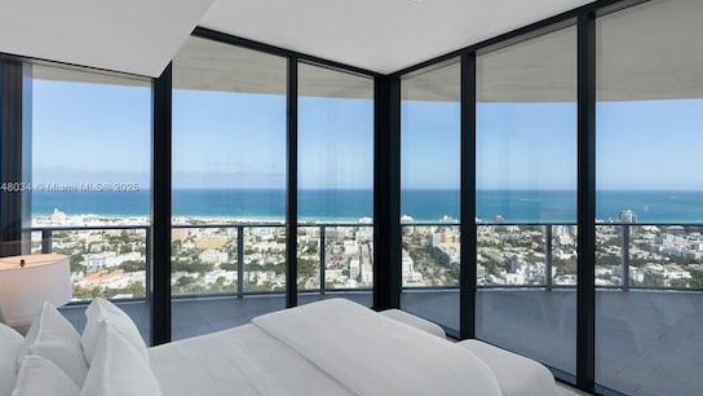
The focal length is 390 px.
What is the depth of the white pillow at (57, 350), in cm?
155.0
